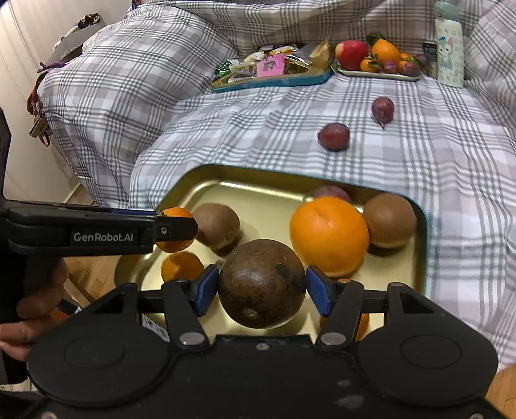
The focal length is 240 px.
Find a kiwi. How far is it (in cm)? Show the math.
Pixel: (216, 226)
Opposite edges: (203, 244), (230, 207)
Span in pixels = √((230 - 203)² + (244 - 207)²) = 46 px
Actual span ≈ 4.8 cm
Distance from the camera = focal length × actual span / span in pixels = 240 × 4.8 / 46 = 25.0 cm
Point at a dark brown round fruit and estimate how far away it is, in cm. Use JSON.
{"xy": [262, 284], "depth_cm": 11.8}
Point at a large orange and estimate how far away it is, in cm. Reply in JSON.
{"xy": [329, 235], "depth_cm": 18.6}
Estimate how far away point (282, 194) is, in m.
0.301
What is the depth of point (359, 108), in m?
0.354
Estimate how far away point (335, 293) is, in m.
0.096
